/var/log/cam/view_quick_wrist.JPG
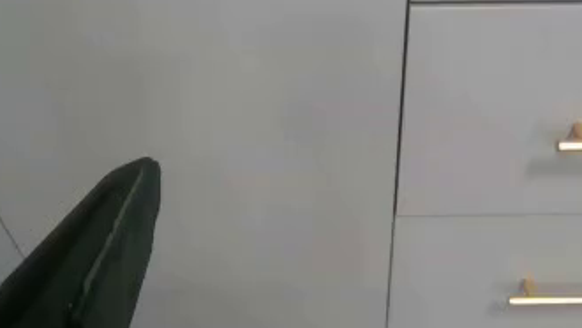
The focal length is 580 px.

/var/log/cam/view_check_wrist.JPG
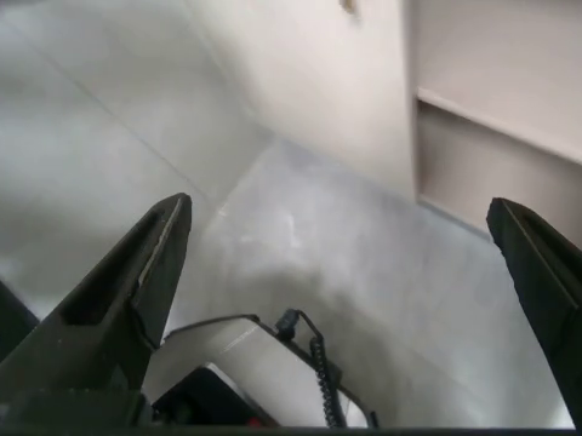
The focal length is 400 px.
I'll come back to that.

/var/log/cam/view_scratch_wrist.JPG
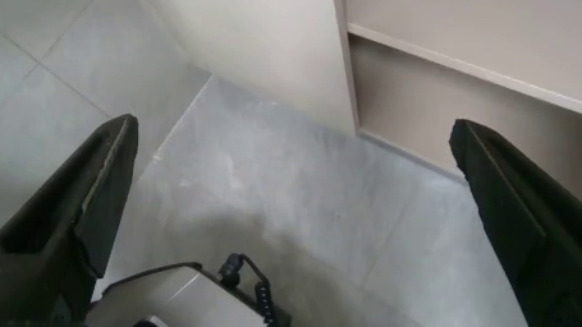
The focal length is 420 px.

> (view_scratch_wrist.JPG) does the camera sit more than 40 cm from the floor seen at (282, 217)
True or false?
true
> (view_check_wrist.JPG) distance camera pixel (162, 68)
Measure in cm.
74.4
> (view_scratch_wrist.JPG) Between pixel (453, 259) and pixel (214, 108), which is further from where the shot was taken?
pixel (214, 108)
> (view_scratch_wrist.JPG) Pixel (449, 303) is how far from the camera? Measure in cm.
78.3
